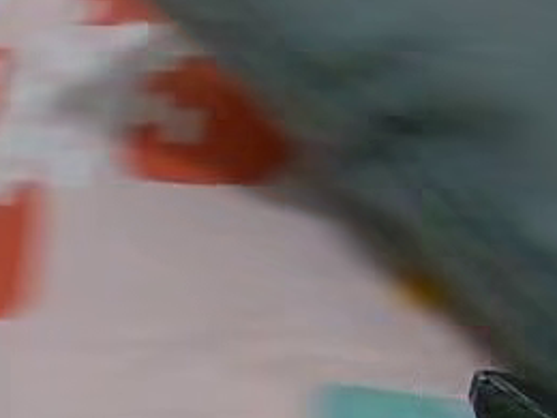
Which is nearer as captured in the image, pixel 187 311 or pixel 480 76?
pixel 480 76

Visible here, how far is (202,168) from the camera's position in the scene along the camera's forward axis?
29.2 cm

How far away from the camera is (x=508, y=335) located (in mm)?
238

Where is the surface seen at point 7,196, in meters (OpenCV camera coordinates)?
(-0.094, -0.005, 0.294)

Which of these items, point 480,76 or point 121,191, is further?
point 121,191

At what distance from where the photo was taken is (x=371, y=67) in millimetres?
218

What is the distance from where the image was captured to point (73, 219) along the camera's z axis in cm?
28.2

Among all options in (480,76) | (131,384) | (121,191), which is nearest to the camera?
(480,76)

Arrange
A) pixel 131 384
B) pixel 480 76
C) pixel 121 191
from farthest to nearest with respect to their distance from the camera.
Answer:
1. pixel 121 191
2. pixel 131 384
3. pixel 480 76

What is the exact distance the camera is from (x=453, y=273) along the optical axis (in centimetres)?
23.8

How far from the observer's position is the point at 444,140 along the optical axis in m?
0.217

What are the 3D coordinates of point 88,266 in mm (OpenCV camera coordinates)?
(-60, 18, 269)

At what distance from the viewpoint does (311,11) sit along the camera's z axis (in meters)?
0.219

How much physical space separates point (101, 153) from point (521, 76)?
0.147 metres

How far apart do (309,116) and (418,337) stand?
0.071m

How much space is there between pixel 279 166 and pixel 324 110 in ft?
0.208

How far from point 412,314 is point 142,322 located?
78mm

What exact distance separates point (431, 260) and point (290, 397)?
2.10 inches

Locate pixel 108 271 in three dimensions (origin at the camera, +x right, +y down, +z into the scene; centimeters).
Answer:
(-5.3, 1.9, 26.7)

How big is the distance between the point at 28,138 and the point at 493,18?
0.172 m

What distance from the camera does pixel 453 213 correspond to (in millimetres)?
223

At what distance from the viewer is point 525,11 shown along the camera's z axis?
220 mm
